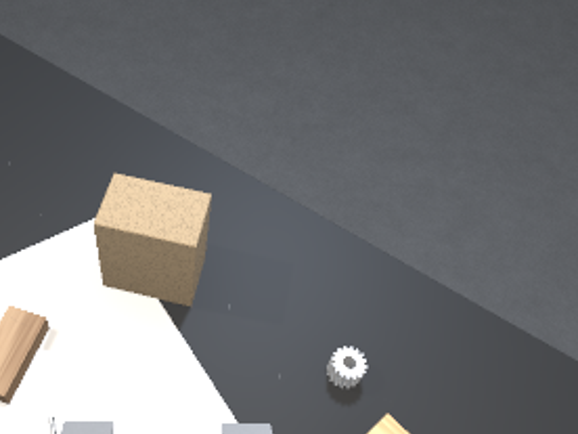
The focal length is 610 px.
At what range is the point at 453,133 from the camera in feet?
5.572

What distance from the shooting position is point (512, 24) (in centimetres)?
202.1

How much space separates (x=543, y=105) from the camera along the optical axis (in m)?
1.815

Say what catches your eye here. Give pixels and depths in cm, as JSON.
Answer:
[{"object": "box", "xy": [151, 237], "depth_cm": 46.0}, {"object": "gear", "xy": [346, 367], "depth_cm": 50.7}]

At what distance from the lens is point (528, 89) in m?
1.849

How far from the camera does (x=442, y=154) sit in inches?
64.83

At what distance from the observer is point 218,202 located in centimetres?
61.2

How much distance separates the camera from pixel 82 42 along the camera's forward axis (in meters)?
1.692
